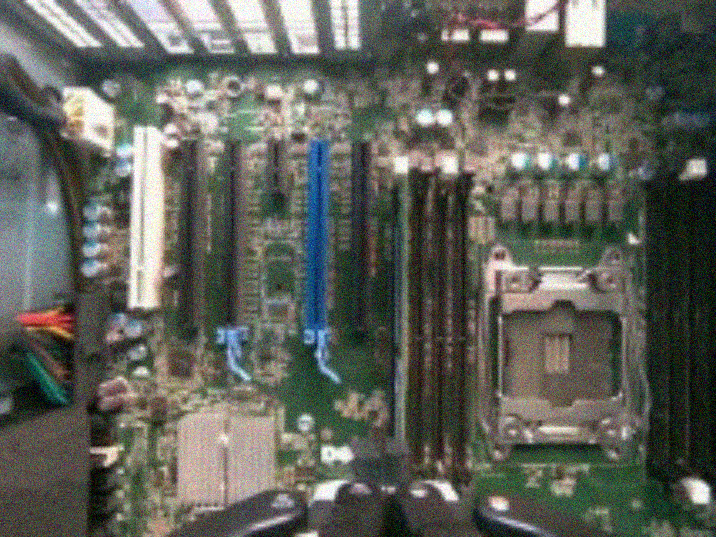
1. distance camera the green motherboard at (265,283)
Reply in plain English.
Depth: 22.8 centimetres.
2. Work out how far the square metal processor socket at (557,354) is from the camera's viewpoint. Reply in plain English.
Somewhere near 22.2 centimetres.
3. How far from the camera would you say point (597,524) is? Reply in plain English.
Somewhere near 22.0 centimetres.
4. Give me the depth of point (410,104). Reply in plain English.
That's 23.2 centimetres.
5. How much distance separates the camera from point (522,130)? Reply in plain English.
The camera is 23.1 centimetres from point (522,130).
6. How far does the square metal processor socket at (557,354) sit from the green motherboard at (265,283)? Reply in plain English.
14.7 centimetres
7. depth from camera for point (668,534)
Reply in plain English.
22.0 centimetres from the camera.
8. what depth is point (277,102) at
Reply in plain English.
Maybe 23.2 centimetres.
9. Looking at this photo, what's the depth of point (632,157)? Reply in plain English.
Looks like 22.8 centimetres.
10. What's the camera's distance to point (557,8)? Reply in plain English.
Depth: 20.5 centimetres.
